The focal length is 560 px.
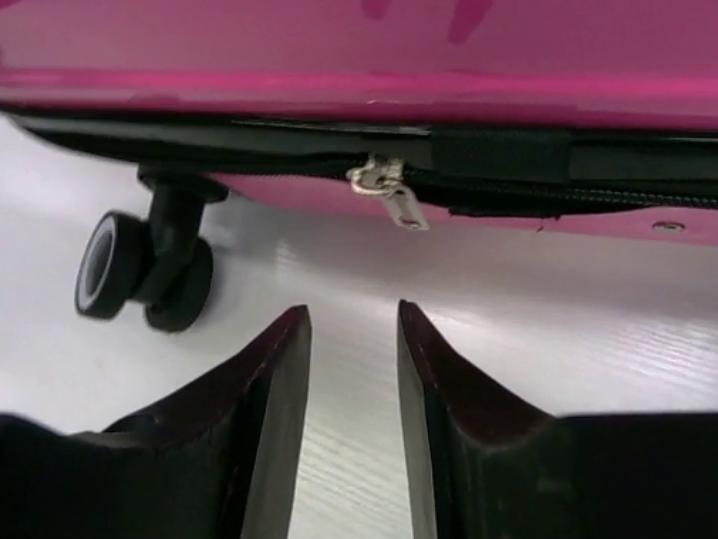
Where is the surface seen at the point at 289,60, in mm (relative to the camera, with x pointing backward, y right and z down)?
(-128, -16, -48)

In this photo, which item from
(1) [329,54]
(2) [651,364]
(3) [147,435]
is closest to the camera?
(3) [147,435]

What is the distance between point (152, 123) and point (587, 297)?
190 millimetres

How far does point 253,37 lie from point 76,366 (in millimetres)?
266

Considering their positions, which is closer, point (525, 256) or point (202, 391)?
point (202, 391)

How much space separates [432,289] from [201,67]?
0.163 m

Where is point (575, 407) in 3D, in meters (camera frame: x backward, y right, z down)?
(-0.240, 0.092, 0.059)

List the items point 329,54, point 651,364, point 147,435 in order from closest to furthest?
point 147,435 < point 329,54 < point 651,364

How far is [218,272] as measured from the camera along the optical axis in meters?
0.309

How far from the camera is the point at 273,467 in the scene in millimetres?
103

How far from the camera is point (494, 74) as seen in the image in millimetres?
118

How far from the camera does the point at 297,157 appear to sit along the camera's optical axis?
16.1cm

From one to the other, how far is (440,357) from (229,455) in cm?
4.7

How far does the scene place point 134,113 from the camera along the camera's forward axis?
6.43 inches

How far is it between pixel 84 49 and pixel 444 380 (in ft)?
0.391

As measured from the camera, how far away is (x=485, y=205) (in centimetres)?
17.1

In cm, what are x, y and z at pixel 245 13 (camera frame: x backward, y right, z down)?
(-11.6, -2.4, -5.4)

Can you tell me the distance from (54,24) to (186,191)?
0.140m

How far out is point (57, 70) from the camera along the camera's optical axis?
150 millimetres

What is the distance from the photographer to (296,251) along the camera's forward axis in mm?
297

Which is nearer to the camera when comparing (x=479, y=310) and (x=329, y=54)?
(x=329, y=54)

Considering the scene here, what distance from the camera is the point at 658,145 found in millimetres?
124

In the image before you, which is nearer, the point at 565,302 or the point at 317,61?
the point at 317,61
